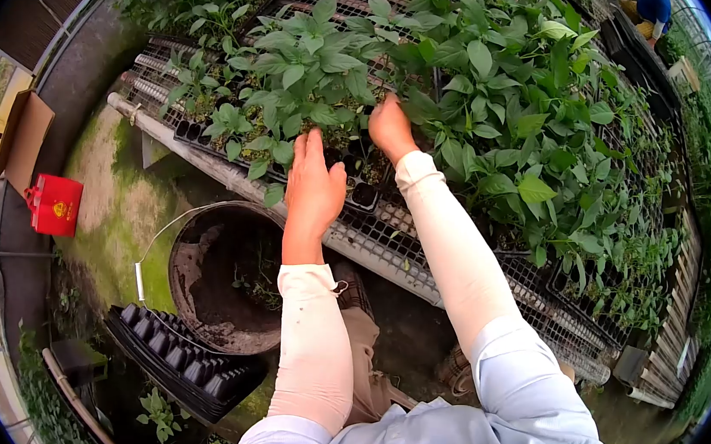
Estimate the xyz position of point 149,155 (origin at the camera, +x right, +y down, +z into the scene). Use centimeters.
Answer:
(-69.2, -21.9, 67.2)

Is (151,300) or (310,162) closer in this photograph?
(310,162)

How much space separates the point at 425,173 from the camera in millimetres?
335

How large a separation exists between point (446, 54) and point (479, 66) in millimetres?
53

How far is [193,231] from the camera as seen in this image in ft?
1.638

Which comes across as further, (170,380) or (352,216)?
(352,216)

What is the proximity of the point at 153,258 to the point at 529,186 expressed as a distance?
1171mm

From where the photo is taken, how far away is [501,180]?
0.306 meters

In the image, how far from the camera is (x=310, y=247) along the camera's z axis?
284 mm

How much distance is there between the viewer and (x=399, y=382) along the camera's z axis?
0.775 meters

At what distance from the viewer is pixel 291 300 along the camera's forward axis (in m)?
0.281

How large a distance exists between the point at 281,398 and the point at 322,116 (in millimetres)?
363

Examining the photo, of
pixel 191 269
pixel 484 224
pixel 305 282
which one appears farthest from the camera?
pixel 191 269

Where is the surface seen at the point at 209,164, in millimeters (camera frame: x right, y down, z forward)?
(-347, -136, 552)

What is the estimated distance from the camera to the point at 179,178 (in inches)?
33.22

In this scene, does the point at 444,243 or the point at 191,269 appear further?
the point at 191,269

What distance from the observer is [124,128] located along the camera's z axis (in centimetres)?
87.4

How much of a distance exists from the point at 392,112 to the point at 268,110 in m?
0.186

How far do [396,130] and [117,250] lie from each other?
126.0 centimetres

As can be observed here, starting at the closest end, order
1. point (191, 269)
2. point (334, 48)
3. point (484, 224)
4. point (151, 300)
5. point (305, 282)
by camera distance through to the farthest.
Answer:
1. point (305, 282)
2. point (334, 48)
3. point (484, 224)
4. point (191, 269)
5. point (151, 300)

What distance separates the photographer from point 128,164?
0.874 metres

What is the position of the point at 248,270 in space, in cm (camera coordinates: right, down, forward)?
(-33.6, 15.4, 77.7)

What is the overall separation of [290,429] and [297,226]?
223mm
